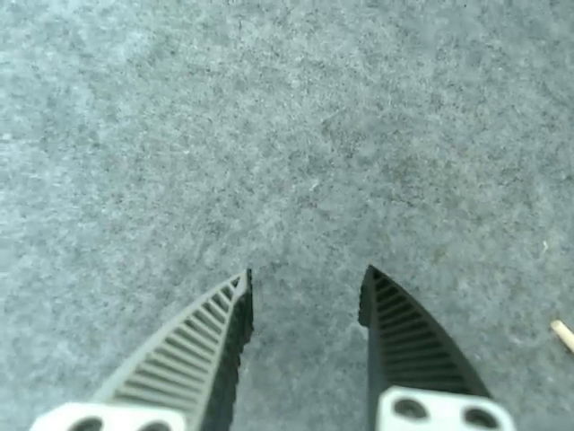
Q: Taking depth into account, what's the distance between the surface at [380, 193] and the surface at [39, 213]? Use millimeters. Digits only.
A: 121
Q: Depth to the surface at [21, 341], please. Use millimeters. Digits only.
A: 128
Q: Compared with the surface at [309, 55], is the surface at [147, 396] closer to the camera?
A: Yes
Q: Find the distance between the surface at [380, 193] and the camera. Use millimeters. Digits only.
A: 159
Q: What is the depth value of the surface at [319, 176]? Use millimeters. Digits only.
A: 155
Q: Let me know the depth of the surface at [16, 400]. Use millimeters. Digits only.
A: 126
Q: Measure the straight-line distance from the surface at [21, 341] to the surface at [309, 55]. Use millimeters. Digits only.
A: 143
